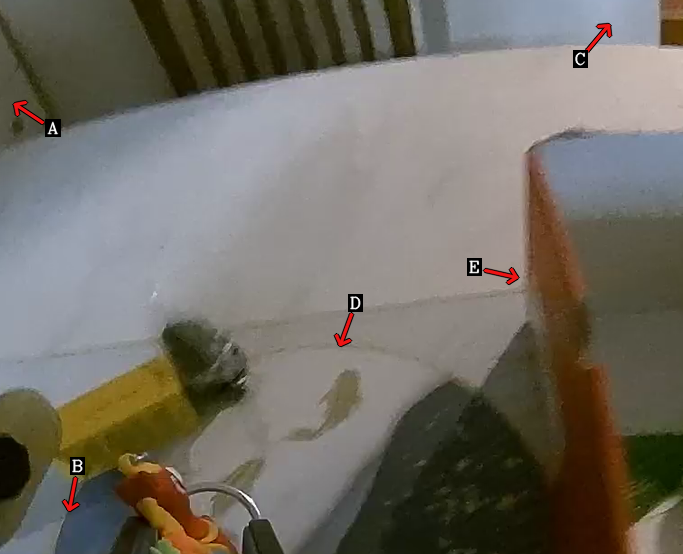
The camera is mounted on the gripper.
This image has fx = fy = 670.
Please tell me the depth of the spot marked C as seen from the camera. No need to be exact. approx. 1.24m
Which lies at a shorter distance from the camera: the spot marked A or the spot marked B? the spot marked B
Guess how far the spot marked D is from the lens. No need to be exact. approx. 0.37m
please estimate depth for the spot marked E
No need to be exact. approx. 0.38m
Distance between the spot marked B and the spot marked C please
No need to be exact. approx. 1.32m
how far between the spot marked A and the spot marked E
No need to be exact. approx. 1.08m
